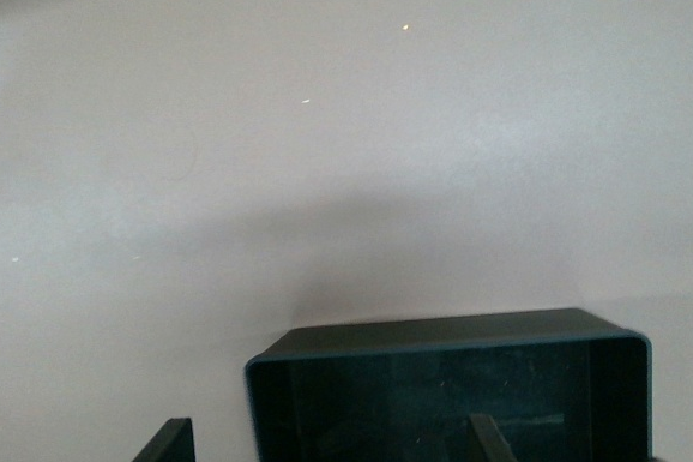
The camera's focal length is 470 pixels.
Operator: Along the direction of approach, how far does the box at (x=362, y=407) lie ahead of the tips, in mm? Use a full sentence.
Robot: The forward offset of the box from the gripper's fingertips along the approach axis is 310 mm.
Operator: Is the box right of the gripper or left of it? Use a full sentence.
Robot: Aligning the TCP with the box requires a shift to the right.
